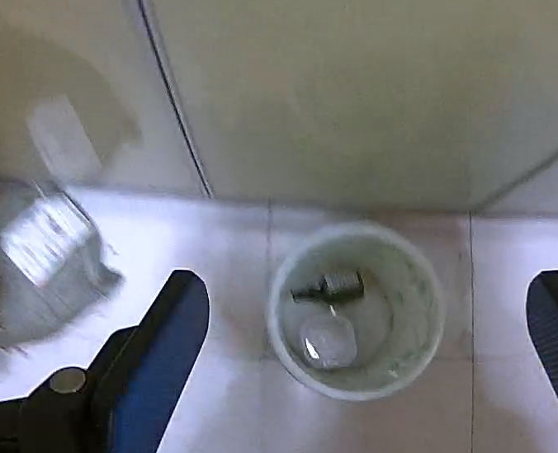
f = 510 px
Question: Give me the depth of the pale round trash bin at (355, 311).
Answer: Roughly 620 millimeters.

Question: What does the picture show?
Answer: A pale round bin with a dark item and a clear item inside sits on a light tiled floor by a wall, with a blurry grey and white object to the left and dark gripper fingers at the edges.

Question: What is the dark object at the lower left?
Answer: A gripper finger

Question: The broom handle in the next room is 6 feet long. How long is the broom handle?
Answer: 6 feet

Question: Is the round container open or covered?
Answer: Open at the top

